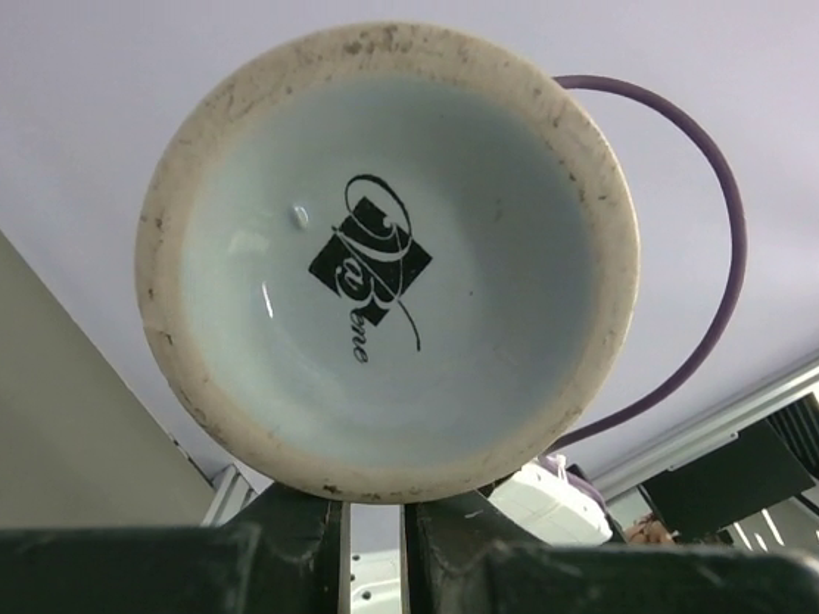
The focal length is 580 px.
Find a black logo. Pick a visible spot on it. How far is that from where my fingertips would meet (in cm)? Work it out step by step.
Where the fingertips would meet: at (378, 428), depth: about 14.9 cm
Black logo: at (371, 258), depth: about 9.3 cm
Forward = object depth - fingertip depth = 9.3 - 14.9 = -5.6 cm
Right of the fingertips: about -0.1 cm
Down from the fingertips: about -3.5 cm
Total distance = sqrt(forward^2 + right^2 + down^2) = sqrt((-5.6)^2 + (-0.1)^2 + (-3.5)^2) = 6.6 cm
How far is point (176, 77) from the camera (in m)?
0.646
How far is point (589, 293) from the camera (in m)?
0.088
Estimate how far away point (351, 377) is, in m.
0.097
